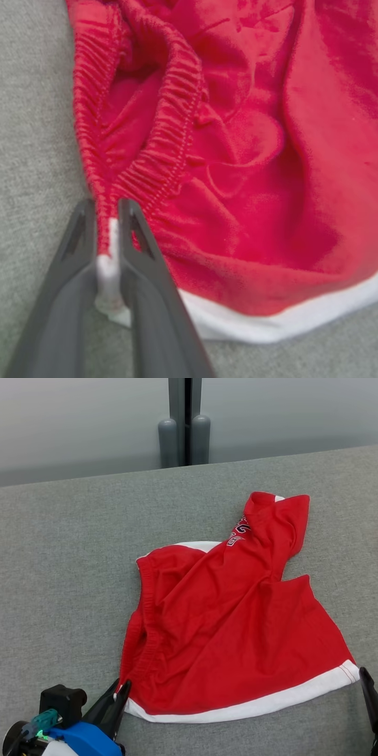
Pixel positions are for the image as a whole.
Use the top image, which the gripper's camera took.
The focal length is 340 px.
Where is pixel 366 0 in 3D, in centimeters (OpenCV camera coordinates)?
(10.0, -10.7, 20.9)

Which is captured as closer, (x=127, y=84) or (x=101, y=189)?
(x=101, y=189)

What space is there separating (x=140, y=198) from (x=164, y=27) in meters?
0.07

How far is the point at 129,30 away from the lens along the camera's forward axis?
5.07 inches

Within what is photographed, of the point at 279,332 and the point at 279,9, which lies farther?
the point at 279,9

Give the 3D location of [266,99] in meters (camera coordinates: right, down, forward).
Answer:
(0.035, -0.041, 0.164)

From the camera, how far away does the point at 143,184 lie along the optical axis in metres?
0.11

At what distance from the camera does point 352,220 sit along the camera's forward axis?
0.13 meters

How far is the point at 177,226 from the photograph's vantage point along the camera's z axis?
0.365 feet

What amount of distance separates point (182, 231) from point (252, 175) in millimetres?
40

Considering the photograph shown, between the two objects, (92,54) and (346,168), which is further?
(346,168)

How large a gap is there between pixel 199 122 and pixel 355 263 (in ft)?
0.23

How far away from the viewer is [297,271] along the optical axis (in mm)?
117

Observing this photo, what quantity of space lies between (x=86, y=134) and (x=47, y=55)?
50 millimetres

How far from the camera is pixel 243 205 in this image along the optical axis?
0.13 meters

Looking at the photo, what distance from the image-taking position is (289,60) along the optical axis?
0.18 metres

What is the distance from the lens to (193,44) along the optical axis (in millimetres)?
133
